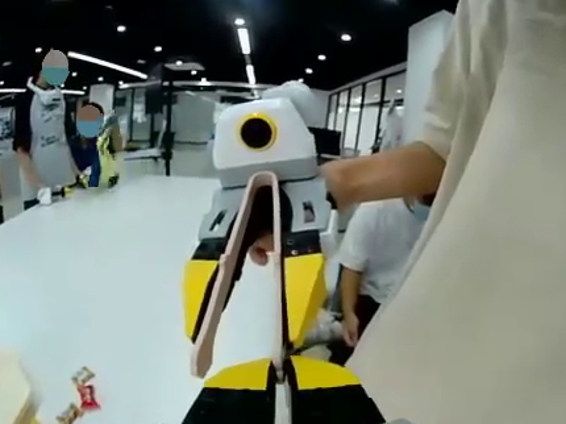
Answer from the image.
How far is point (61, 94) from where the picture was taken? 41.8 in
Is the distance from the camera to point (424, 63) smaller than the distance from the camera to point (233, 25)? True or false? true
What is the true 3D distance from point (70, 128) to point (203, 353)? 68.5 in
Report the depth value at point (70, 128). 48.7 in
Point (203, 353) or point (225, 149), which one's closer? point (203, 353)
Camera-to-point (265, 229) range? 8.5 in
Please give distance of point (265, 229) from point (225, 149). 2.7 in
